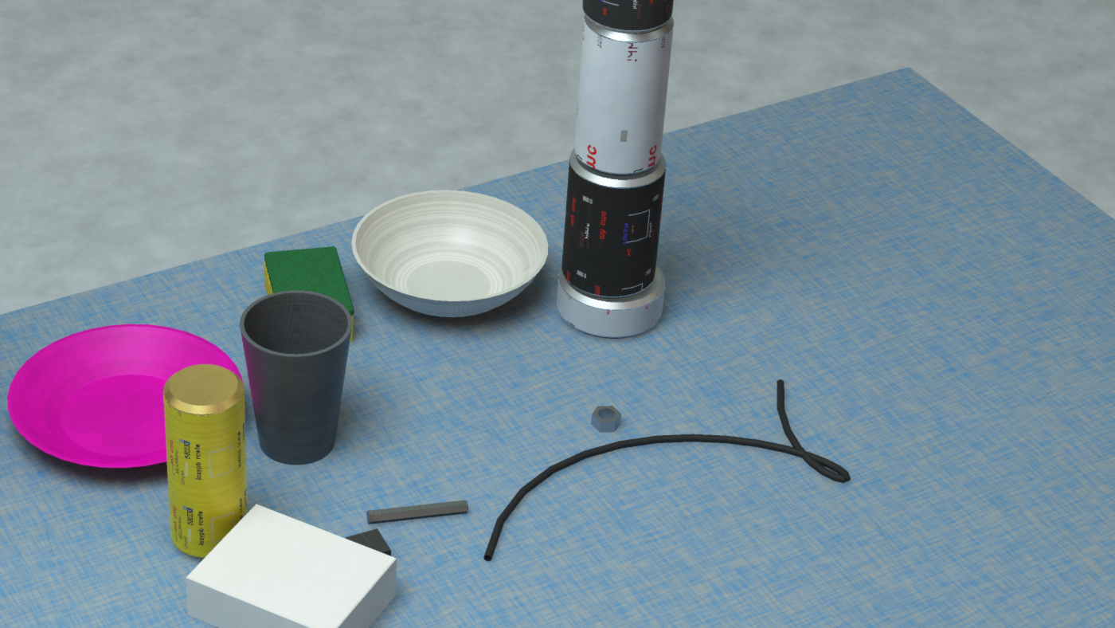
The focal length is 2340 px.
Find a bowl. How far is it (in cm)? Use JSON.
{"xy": [449, 251], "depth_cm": 191.5}
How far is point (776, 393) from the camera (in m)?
1.792
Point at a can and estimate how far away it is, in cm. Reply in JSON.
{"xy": [622, 98], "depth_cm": 171.9}
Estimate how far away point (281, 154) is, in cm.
336.1
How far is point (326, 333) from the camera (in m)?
1.692
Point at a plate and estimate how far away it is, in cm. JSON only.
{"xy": [105, 393], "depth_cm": 174.2}
